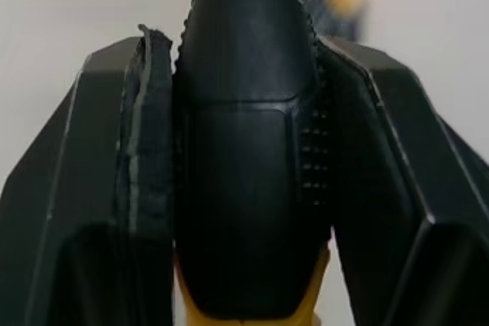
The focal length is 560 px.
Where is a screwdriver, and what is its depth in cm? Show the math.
Location: (250, 92)
Edge pixels: (178, 59), (315, 57)
Size in pixels = √((315 - 178)² + (59 - 57)²) = 137 px
Actual size ≈ 2.0 cm
Distance from the camera = focal length · actual size / size in pixels = 560 · 2.0 / 137 = 8.2 cm
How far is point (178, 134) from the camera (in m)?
0.078
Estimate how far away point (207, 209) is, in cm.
7.4
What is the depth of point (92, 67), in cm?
7.5
